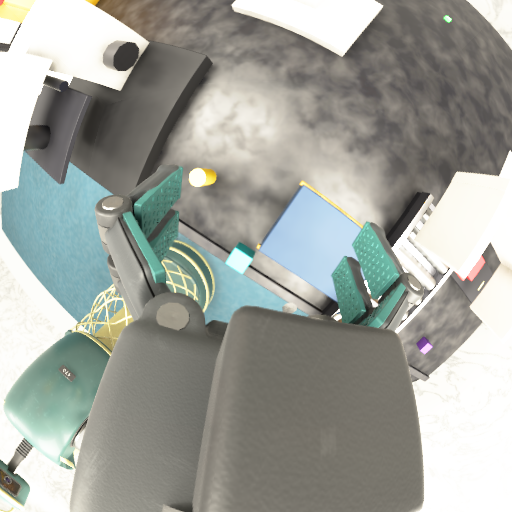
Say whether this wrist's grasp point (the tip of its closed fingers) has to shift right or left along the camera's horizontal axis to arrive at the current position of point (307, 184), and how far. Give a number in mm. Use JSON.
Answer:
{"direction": "right", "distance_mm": 68}

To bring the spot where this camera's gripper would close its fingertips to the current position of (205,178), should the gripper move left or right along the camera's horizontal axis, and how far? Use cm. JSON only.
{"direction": "left", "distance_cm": 8.2}

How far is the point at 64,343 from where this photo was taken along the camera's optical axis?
0.535 metres

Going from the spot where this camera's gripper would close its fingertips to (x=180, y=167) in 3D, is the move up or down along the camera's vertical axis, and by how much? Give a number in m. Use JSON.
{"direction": "up", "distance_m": 0.031}

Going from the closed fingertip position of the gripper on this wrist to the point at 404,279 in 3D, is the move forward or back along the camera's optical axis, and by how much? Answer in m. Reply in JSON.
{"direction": "back", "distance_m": 0.046}

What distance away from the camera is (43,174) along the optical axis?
1357 millimetres

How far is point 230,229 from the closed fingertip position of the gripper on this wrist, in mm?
258

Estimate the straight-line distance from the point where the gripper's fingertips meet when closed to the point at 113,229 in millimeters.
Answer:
89

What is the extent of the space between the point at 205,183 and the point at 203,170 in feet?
0.069

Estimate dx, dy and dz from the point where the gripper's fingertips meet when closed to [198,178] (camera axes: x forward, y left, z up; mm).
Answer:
(177, 93, 98)

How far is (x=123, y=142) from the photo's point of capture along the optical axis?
317 mm

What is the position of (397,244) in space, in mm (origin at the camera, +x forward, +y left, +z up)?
(301, -222, 18)

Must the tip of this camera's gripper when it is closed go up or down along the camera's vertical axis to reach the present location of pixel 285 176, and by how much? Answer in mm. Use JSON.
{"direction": "up", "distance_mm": 110}

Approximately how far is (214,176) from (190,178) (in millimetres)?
47

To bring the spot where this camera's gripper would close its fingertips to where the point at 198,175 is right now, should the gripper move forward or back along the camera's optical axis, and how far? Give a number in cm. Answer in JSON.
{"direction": "forward", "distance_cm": 17.5}

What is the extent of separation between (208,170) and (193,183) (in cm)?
3.4

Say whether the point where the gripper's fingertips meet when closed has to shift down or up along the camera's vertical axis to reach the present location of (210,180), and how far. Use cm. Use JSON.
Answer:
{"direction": "up", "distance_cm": 10.1}

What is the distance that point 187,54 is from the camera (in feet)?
0.816

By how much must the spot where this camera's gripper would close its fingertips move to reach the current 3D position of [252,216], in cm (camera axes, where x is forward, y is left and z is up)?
(23.7, 1.3, 4.9)

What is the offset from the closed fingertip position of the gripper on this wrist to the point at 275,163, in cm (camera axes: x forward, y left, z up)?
(20.0, -2.4, 13.0)
